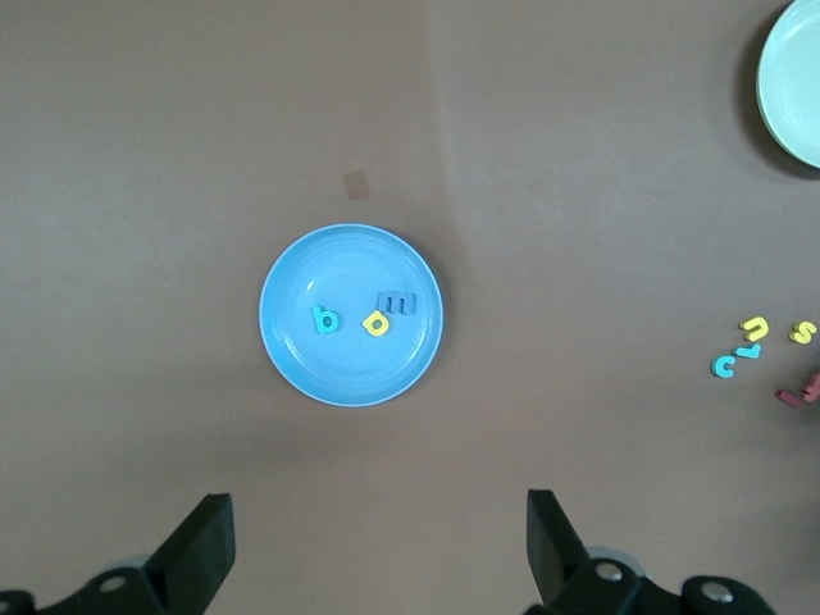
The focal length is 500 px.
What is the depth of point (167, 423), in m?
0.572
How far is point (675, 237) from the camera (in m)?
0.547
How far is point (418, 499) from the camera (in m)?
0.578
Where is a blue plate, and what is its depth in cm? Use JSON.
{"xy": [346, 272], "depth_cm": 54.9}
